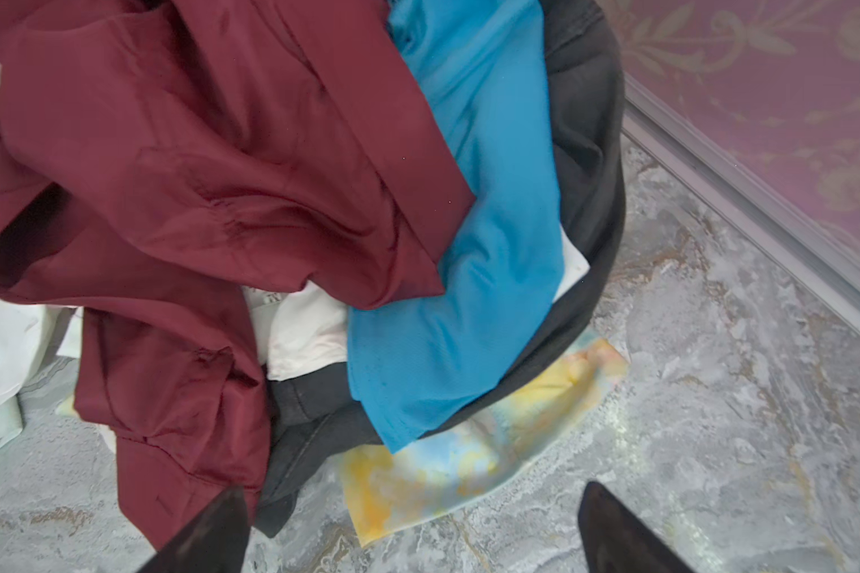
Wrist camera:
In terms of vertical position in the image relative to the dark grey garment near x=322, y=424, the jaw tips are further down.
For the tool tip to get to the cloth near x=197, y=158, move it 96 mm to the left, 58 mm up and 122 mm forward.
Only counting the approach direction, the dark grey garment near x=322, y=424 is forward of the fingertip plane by 98 mm.
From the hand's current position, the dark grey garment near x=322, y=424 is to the left.
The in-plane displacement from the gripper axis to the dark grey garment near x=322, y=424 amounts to 47 mm to the left and 74 mm down.
